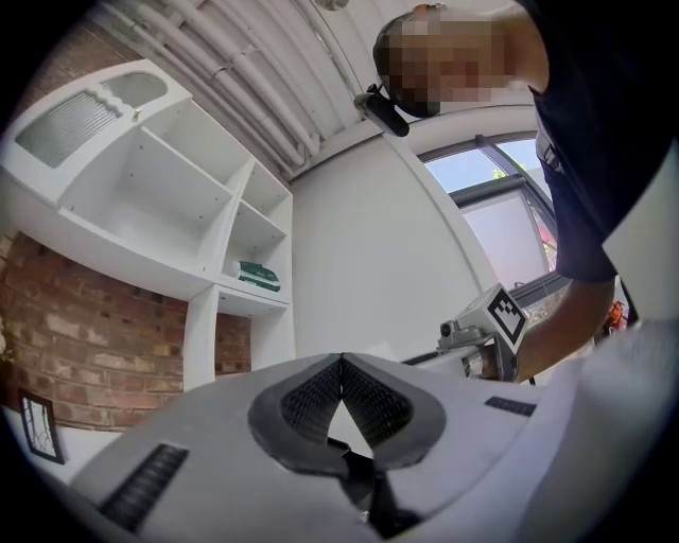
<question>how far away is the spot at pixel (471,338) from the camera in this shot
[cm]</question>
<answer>14.1 centimeters</answer>
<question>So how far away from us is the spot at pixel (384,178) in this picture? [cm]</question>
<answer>105.4 centimeters</answer>
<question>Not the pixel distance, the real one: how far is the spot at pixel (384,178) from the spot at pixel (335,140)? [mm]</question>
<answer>745 millimeters</answer>
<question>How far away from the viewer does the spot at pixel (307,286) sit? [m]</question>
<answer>1.002 meters</answer>
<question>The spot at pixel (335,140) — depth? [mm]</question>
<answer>1303 millimeters</answer>
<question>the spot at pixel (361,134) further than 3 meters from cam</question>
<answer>no</answer>
